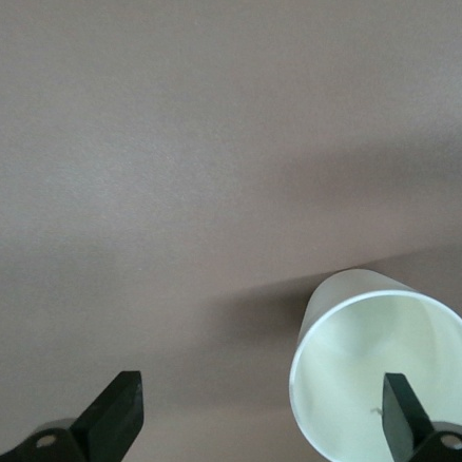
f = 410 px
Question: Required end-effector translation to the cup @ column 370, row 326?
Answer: right: 59 mm, up: 6 mm, forward: 76 mm

